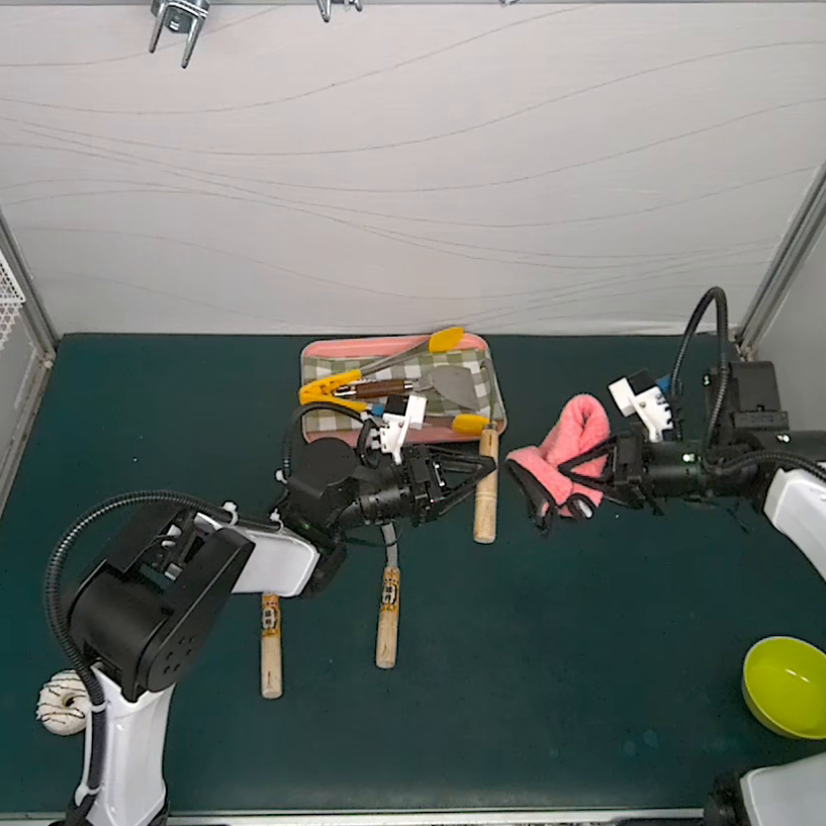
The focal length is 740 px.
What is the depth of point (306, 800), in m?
0.797
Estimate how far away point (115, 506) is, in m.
0.520
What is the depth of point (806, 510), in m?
0.570
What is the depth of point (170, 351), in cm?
122.5
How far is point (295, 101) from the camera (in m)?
0.960
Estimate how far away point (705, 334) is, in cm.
127.7
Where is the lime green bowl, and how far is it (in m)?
(786, 680), 0.856 m
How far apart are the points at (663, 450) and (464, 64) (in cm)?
53.3
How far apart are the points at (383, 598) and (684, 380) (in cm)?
43.8
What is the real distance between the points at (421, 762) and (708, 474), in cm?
43.8
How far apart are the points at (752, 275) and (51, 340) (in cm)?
116.2
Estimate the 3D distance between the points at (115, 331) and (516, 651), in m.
0.803
